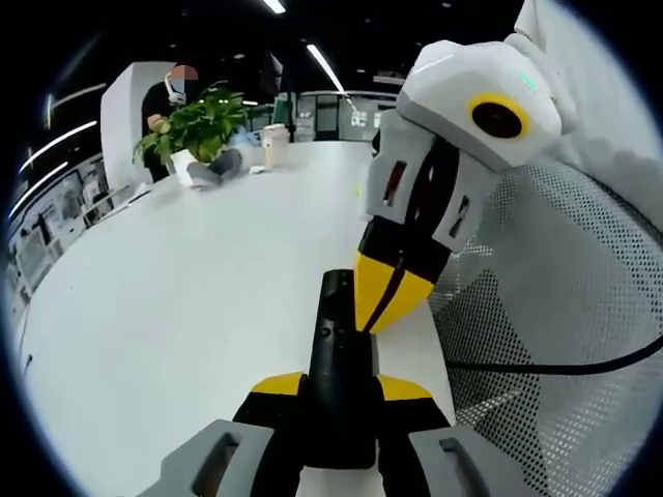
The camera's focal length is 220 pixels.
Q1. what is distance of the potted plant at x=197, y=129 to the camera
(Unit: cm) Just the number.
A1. 41.0

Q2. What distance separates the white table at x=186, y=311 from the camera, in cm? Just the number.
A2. 16.8

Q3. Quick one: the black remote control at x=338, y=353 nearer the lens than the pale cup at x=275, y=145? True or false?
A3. True

